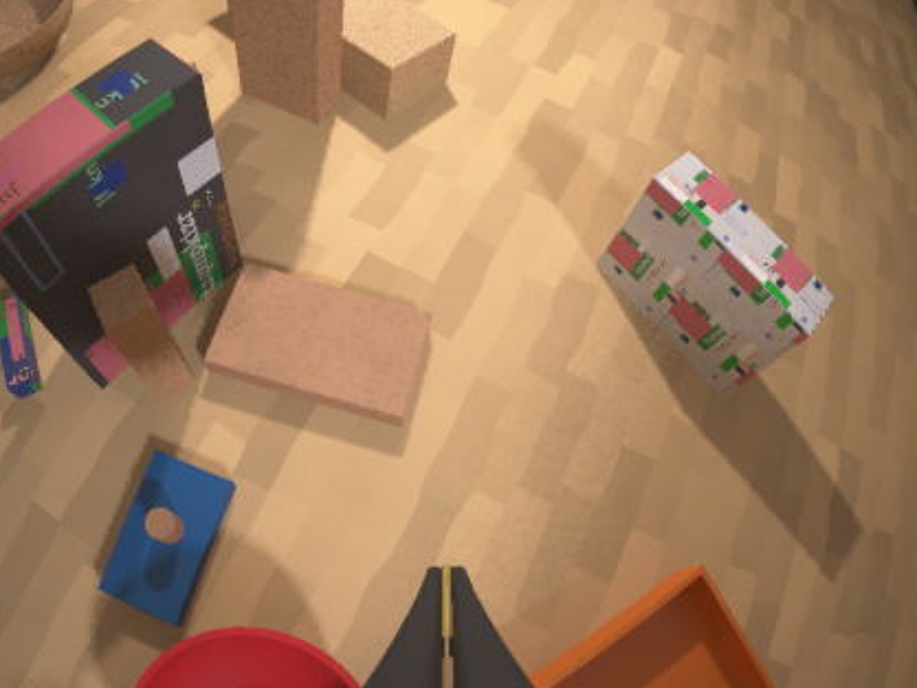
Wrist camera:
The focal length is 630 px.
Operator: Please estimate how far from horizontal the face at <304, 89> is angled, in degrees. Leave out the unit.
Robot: 90
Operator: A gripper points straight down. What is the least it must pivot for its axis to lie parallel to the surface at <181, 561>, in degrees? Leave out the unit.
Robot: 90
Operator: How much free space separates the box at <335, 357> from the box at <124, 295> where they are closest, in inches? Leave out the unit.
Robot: 0.3
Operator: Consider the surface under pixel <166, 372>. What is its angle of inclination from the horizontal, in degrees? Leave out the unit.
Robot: 90
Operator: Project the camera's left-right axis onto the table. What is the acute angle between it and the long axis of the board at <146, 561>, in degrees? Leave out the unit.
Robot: 73
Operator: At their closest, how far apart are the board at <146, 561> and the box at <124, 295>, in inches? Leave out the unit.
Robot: 1.1
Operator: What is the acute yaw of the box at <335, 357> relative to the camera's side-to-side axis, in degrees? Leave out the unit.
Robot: 13
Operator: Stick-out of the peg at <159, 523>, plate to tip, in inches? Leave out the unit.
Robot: 0.7
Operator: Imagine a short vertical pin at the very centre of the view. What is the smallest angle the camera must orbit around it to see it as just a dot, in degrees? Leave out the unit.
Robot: 27
